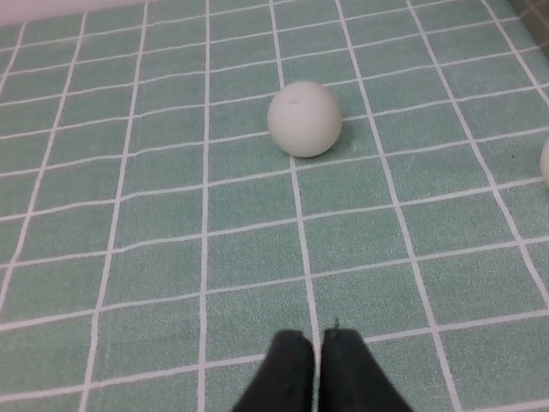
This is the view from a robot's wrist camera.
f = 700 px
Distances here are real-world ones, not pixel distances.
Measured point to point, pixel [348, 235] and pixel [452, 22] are 21.1 cm apart.
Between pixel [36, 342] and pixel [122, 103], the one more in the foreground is pixel [36, 342].
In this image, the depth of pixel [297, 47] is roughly 47.6 cm.
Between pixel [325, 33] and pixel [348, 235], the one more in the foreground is pixel [348, 235].
